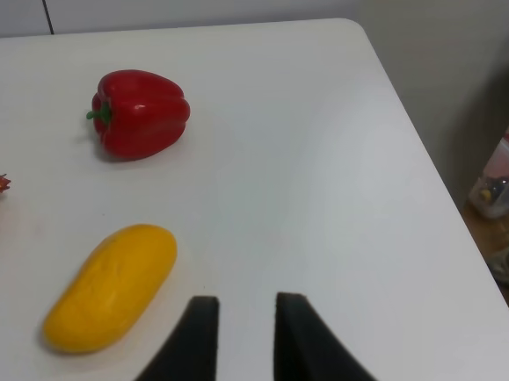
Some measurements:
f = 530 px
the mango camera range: 38.4 cm
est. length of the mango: 11.5 cm
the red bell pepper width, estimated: 9.1 cm
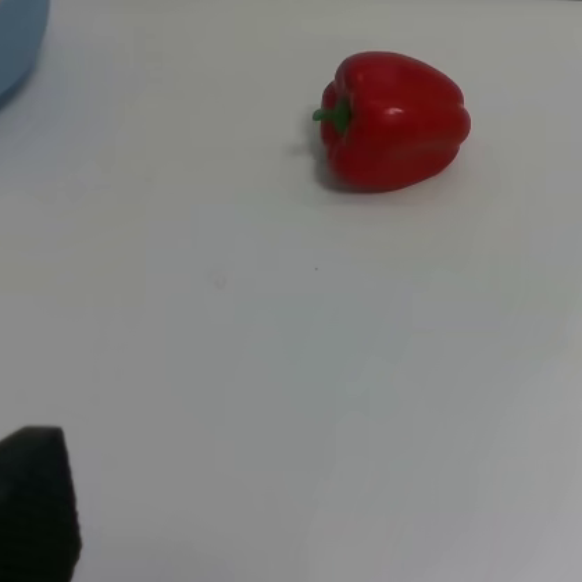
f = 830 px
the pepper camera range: 48.8 cm
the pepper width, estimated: 9.3 cm
